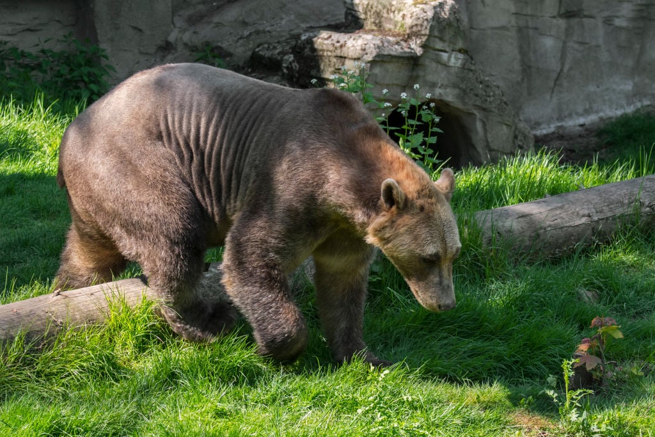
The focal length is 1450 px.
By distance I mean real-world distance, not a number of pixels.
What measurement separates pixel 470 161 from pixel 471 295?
9.27 meters

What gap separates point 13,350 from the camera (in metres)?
8.78

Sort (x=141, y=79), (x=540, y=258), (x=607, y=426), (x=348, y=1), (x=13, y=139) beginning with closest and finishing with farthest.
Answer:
(x=607, y=426) → (x=141, y=79) → (x=540, y=258) → (x=13, y=139) → (x=348, y=1)

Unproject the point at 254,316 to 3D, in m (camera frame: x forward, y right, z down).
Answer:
(9.49, -0.47, 0.64)

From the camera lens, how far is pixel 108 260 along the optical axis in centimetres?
1106

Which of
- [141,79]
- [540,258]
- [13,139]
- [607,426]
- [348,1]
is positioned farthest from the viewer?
[348,1]

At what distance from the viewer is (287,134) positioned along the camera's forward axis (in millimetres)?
9664

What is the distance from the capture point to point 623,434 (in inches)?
343

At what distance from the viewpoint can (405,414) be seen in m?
8.79

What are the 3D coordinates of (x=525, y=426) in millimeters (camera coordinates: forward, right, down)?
(9023, 1229, 1290)

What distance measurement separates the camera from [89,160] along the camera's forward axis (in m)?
9.91

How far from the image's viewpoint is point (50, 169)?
1630cm

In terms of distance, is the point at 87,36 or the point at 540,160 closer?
the point at 540,160

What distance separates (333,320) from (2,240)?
410 cm

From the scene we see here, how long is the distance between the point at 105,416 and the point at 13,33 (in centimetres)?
1374

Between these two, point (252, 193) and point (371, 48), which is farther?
point (371, 48)

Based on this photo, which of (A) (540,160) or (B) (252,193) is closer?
(B) (252,193)

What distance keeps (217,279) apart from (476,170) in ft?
23.3

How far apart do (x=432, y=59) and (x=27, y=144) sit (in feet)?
17.8

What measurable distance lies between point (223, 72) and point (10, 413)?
3818mm

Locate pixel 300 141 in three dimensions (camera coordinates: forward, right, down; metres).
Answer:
(9.52, -0.17, -0.51)

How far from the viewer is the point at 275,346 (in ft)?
30.8

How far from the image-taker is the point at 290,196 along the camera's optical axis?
9227mm
